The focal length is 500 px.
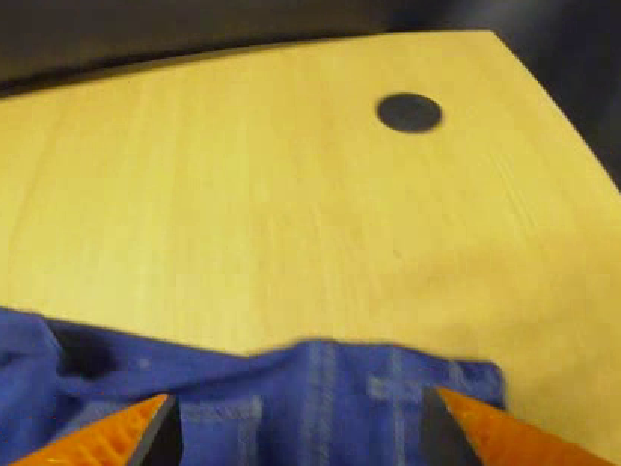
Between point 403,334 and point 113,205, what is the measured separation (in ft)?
0.736

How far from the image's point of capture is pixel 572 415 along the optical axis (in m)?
0.217

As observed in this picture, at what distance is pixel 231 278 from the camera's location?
0.291 metres

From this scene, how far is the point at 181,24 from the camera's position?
0.412 m

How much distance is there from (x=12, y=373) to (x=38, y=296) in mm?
92

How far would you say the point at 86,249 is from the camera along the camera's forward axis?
0.310 m

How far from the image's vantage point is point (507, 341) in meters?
0.251

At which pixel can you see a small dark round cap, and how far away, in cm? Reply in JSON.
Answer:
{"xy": [407, 112], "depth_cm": 37.9}

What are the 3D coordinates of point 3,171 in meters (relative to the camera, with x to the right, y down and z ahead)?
(-0.272, -0.058, 0.367)

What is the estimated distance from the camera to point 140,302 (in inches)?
11.15

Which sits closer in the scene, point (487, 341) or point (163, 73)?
point (487, 341)

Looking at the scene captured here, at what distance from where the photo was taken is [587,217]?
300 mm

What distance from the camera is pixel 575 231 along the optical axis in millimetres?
293

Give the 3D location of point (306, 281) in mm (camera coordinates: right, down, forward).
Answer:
(-2, 33, 287)

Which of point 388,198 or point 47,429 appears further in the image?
point 388,198

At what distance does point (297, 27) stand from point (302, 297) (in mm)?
314

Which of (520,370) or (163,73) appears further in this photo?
(163,73)

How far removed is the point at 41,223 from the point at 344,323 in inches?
9.35
